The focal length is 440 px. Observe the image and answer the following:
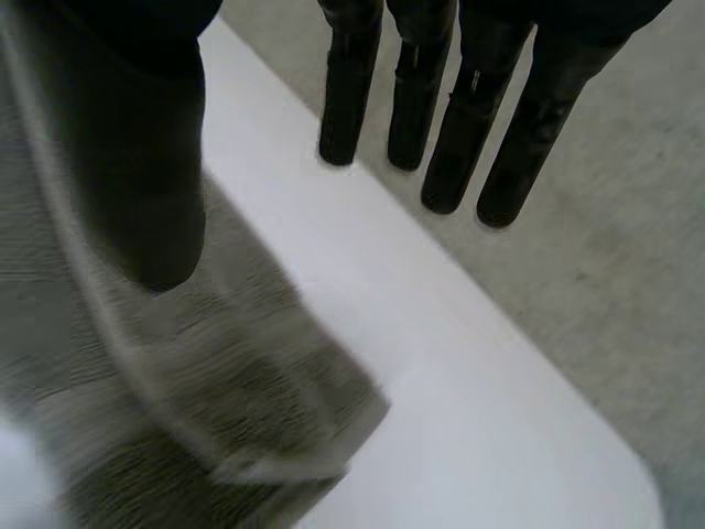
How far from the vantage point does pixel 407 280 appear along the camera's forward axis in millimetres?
491

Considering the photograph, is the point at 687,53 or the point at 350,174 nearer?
the point at 687,53

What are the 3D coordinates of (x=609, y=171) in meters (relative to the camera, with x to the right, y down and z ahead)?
(0.308, -0.106, 0.508)

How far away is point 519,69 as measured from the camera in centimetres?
53.4

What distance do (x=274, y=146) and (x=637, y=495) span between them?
22.82 inches

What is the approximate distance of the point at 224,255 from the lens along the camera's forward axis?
31.4cm

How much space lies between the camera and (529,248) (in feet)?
1.87

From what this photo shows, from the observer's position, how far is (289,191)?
18.54 inches

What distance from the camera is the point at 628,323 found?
0.53m

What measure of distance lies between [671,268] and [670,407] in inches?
6.81

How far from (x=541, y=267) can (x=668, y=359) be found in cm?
17.9

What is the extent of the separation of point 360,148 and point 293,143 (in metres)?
0.13

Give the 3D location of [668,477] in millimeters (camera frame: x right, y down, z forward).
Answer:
(400, 272, 539)

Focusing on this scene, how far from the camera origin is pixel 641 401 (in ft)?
1.77

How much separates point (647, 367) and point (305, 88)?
616 mm

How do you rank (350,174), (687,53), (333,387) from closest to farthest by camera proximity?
(333,387), (687,53), (350,174)

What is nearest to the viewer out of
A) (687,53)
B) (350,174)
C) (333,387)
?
(333,387)

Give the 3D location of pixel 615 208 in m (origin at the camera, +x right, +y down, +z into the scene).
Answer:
(0.318, -0.062, 0.513)

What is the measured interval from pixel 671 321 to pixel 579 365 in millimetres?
118

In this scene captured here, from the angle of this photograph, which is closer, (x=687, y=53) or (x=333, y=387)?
(x=333, y=387)

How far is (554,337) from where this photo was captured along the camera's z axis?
576mm

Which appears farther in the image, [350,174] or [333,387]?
[350,174]

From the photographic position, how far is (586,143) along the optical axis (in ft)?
1.69
